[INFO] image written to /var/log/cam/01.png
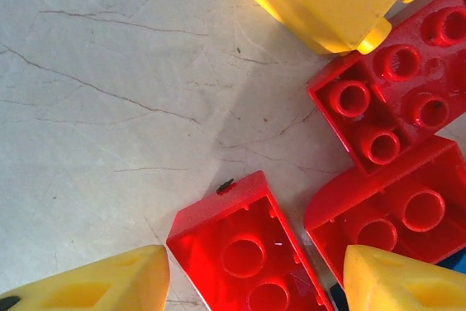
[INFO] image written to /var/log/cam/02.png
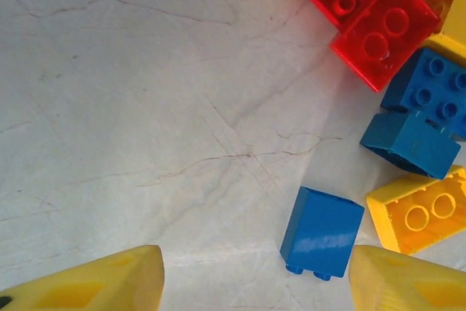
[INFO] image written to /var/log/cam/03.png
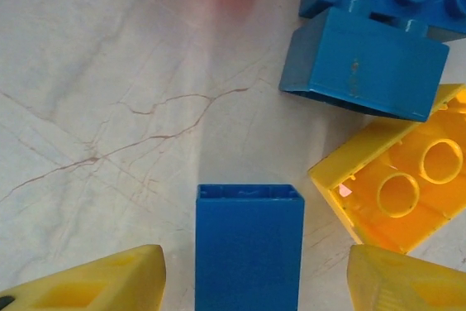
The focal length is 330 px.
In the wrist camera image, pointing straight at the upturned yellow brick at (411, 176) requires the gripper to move up.
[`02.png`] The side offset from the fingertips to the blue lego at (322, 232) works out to 0.034 metres right.
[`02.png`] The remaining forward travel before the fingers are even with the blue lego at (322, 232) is 0.058 metres.
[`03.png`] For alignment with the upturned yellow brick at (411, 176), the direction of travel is right.
